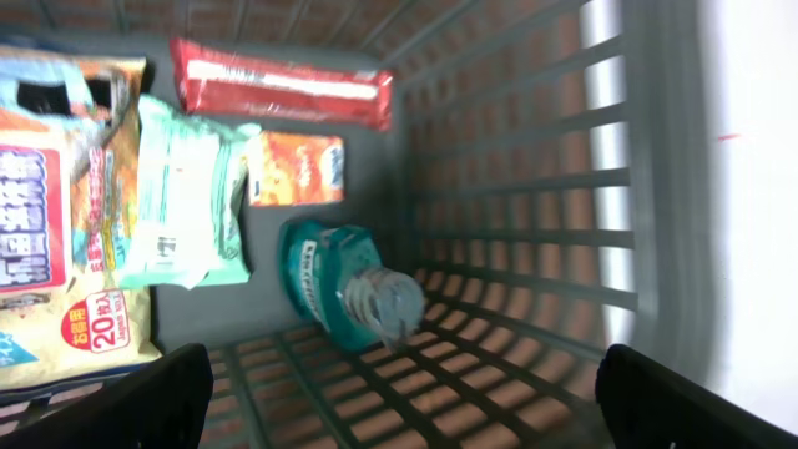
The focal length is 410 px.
the red packet at x=281, y=85 z-depth: 32.4 cm.
TCP correction for the red packet at x=281, y=85: 9.7 cm to the left and 3.1 cm up.
TCP approach distance the teal pouch at x=338, y=281: 12.4 cm.
the teal pouch at x=338, y=281 left-right relation to gripper: Left.
